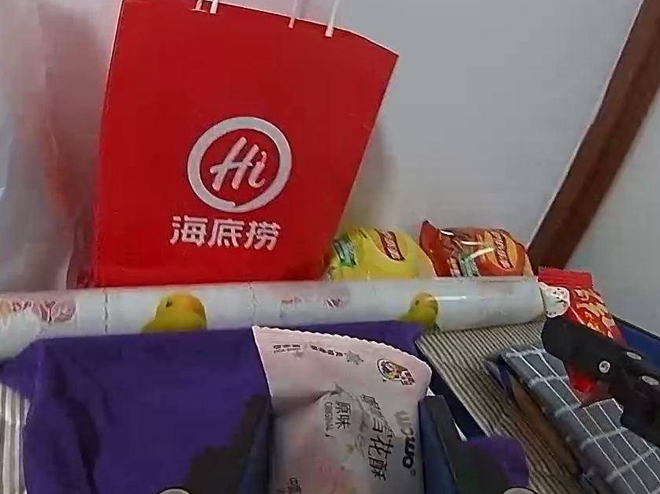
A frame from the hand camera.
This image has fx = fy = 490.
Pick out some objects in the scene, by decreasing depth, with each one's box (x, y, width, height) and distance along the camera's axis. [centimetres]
1. yellow chip bag: [326, 228, 109, 52]; 53.8 cm
2. purple cloth: [472, 436, 58, 52]; 36.0 cm

